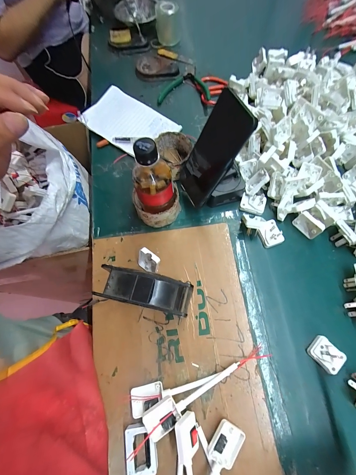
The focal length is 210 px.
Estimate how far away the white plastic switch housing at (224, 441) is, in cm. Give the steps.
Edges: (230, 422), (211, 463)
Physical span ≈ 6.4 cm
Apparent span = sqrt((230 - 211)^2 + (463 - 422)^2) = 45 px
Depth = focal length * physical span / apparent span = 210 * 6.4 / 45 = 29.9 cm
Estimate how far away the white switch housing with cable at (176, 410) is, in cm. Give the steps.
Edges: (148, 438), (238, 362)
Physical span ≈ 17.3 cm
Apparent span = sqrt((238 - 148)^2 + (438 - 362)^2) = 118 px
Depth = focal length * physical span / apparent span = 210 * 17.3 / 118 = 30.8 cm
